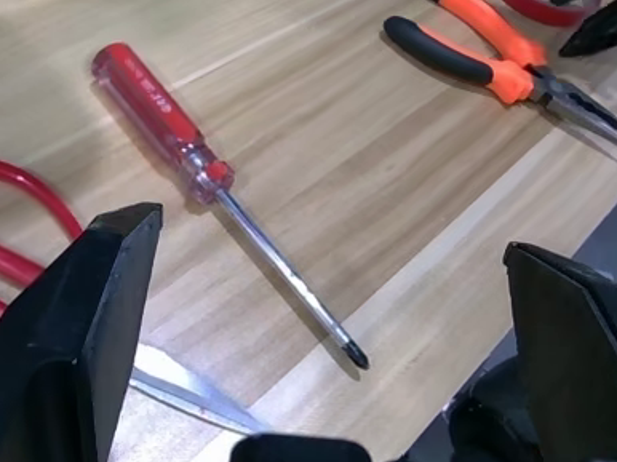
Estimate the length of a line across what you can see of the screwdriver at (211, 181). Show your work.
Actual size ≈ 18.4 cm
Edges: (101, 50), (367, 367)
Apparent size = √((367 - 101)² + (367 - 50)²) = 414 px
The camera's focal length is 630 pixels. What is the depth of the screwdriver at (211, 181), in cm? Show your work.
Depth = focal length × actual size / apparent size = 630 × 18.4 / 414 = 28.0 cm
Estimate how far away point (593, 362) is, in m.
0.091
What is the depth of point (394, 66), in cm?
35.9
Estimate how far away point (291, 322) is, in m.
0.270
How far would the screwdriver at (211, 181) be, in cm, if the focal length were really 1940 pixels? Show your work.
Depth = focal length × actual size / apparent size = 1940 × 18.4 / 414 = 86.2 cm
